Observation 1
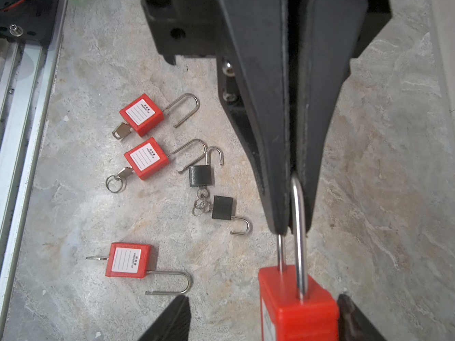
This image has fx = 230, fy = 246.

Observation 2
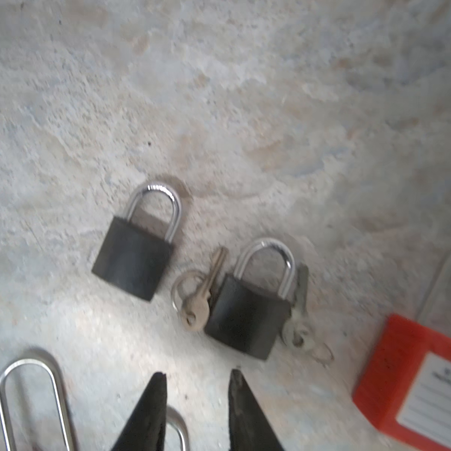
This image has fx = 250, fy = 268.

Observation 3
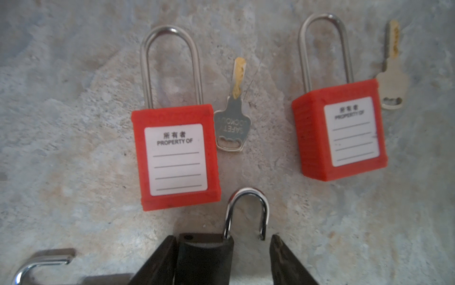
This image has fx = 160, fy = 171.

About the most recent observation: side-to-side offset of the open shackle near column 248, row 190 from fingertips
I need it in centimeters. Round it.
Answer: 2 right
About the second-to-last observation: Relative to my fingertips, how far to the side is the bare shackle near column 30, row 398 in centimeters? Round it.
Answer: 9 left
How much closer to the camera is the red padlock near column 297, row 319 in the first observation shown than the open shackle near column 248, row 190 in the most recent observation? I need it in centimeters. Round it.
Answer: 3
